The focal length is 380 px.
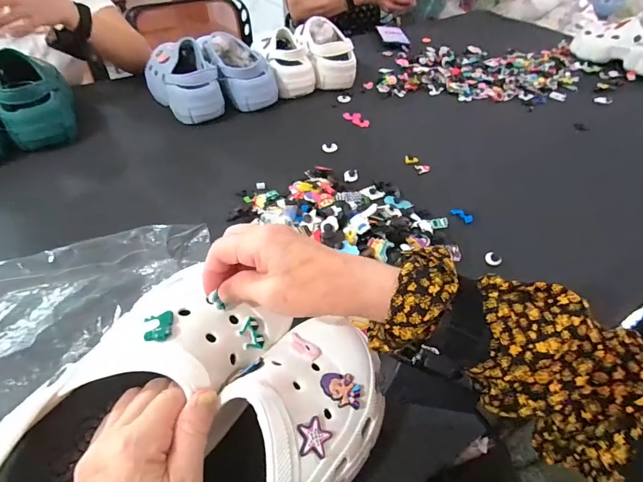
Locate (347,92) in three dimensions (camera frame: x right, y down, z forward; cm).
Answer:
(5.9, -33.6, 86.7)

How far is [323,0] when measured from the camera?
1.294m

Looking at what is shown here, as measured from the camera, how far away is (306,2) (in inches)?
52.30

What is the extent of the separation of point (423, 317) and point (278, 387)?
0.114 metres

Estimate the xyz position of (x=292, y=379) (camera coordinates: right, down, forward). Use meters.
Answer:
(-0.021, 0.103, 0.284)

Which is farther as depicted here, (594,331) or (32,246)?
(32,246)

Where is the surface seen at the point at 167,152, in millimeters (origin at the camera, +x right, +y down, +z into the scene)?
(-269, -155, 670)

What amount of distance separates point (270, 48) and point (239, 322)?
717 mm

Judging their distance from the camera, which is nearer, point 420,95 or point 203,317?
point 203,317

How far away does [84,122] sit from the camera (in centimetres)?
73.4

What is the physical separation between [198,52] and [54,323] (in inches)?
23.42

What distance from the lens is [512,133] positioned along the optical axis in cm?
90.7

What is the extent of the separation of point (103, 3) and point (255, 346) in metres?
0.987

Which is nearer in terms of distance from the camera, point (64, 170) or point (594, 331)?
point (594, 331)

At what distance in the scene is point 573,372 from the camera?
0.243m

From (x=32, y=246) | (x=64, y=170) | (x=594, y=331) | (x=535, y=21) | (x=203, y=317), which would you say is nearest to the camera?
(x=594, y=331)

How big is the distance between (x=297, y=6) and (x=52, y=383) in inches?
56.88

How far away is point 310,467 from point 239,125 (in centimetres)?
63.8

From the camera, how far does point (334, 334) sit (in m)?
0.318

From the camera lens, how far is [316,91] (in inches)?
33.75

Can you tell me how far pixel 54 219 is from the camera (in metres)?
0.557

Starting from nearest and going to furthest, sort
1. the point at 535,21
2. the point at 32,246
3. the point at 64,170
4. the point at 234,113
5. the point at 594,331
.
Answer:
the point at 594,331 → the point at 32,246 → the point at 64,170 → the point at 234,113 → the point at 535,21

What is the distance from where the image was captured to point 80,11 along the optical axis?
0.734 m
